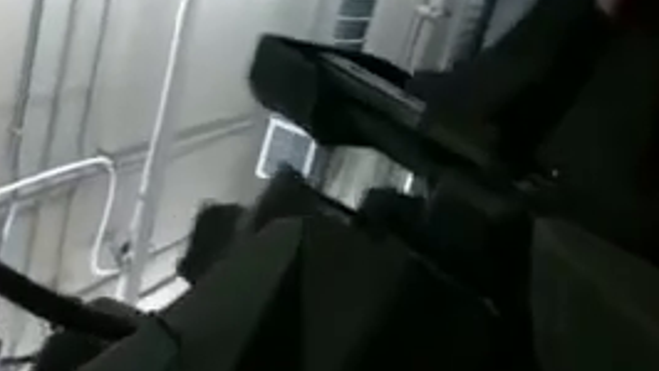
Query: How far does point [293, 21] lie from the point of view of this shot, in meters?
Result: roughly 4.11 m
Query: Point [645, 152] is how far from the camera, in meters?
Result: roughly 0.17 m
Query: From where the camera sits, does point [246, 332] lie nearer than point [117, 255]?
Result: yes
